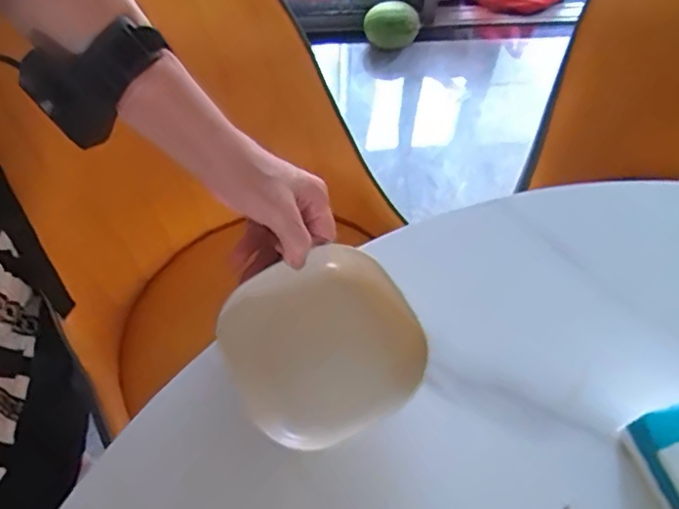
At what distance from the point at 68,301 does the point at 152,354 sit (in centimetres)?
37.0

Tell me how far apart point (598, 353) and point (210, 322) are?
0.700 metres

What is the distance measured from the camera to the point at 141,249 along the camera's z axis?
0.842 m

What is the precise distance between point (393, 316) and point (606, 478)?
20.0cm

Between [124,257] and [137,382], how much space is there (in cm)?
27.9

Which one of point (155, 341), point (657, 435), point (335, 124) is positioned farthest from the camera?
point (155, 341)

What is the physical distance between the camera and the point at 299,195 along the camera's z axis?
467 millimetres

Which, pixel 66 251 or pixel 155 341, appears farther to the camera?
pixel 155 341

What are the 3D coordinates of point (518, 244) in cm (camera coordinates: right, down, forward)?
(16.6, -1.0, 55.8)

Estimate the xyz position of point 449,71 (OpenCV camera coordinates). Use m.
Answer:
(0.368, -0.614, 2.017)

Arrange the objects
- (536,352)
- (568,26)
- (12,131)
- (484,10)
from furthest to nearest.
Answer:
(484,10) → (568,26) → (12,131) → (536,352)

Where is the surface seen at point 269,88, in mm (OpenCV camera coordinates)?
(-87, -207, 747)

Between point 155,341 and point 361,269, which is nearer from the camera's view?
point 361,269

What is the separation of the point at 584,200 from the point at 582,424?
0.342m

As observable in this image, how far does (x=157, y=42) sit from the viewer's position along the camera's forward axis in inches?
17.03

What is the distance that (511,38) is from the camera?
2.061 m

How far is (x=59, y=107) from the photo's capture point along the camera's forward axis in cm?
41.6

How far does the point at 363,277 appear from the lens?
1.550 ft

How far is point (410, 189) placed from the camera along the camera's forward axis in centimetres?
160.6

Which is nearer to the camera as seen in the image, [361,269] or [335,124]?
[361,269]

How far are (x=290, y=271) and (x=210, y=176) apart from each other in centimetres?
9.6

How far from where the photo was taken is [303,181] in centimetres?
46.7

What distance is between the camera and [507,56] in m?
2.154
